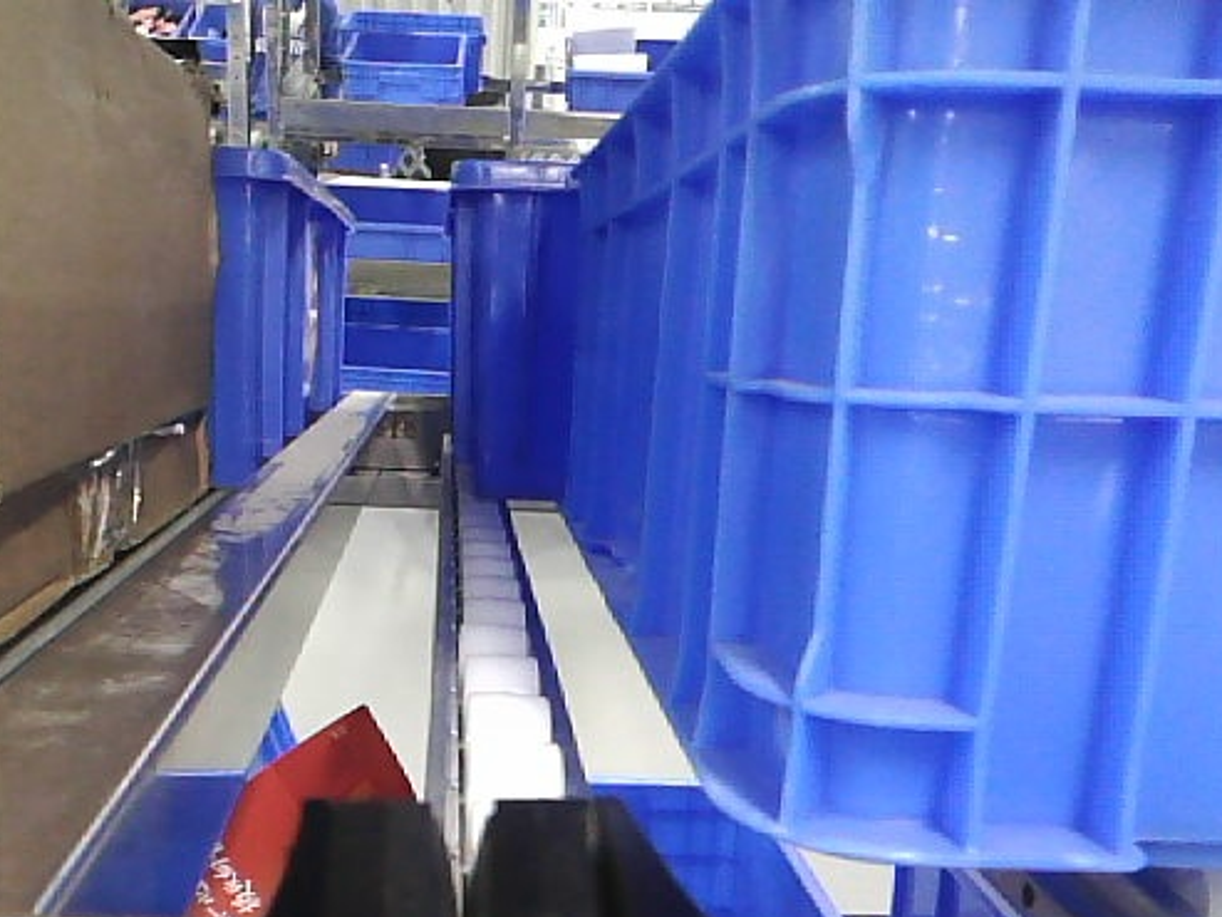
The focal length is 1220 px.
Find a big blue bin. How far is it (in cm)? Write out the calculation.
Location: (286, 229)
Endpoints: (279, 450), (282, 155)
Size in pixels = sqrt((282 - 279)**2 + (450 - 155)**2) = 295 px
Real size ~ 17.8 cm
Distance = focal length * real size / size in pixels = 1220 * 17.8 / 295 = 73.6 cm
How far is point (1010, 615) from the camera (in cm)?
21.6
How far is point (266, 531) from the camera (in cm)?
53.2
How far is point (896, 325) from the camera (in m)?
0.208
